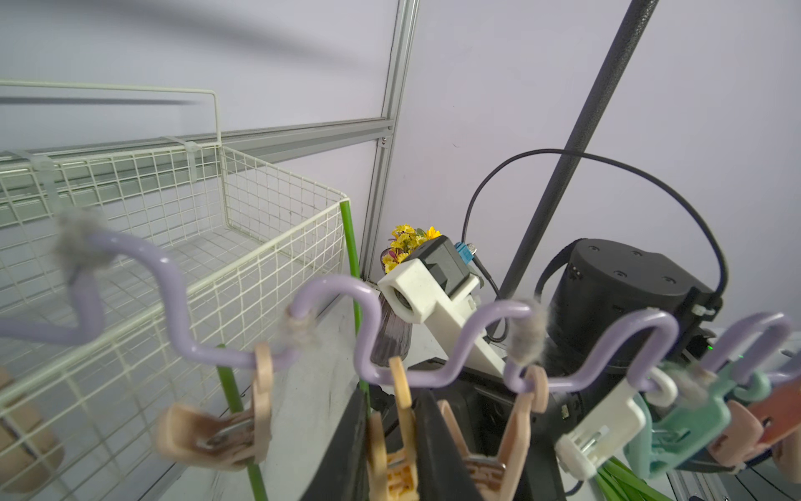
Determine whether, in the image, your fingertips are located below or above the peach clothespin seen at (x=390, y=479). above
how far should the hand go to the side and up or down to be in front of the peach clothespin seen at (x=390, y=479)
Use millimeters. 1 millimeter left, 9 millimeters down
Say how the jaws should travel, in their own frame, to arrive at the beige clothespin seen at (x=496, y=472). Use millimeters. 39 millimeters right, 33 millimeters down, 3 millimeters back
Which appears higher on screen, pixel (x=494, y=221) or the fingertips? pixel (x=494, y=221)
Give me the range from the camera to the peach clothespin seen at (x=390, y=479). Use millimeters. 85 millimeters
